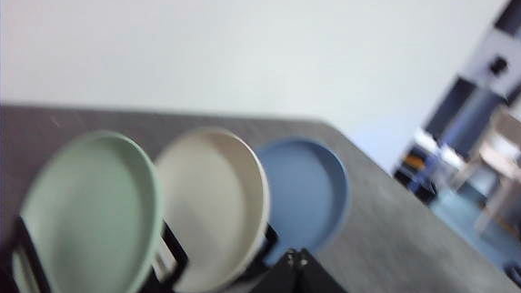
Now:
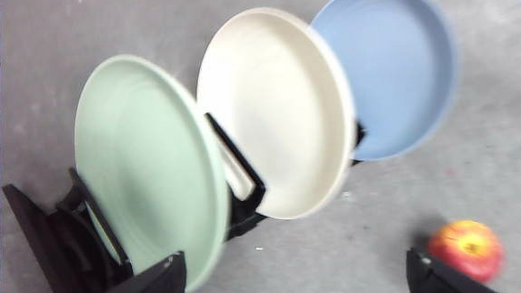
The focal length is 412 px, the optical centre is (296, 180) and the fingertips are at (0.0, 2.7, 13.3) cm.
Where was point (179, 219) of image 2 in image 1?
[101, 277]
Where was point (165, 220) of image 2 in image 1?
[87, 278]
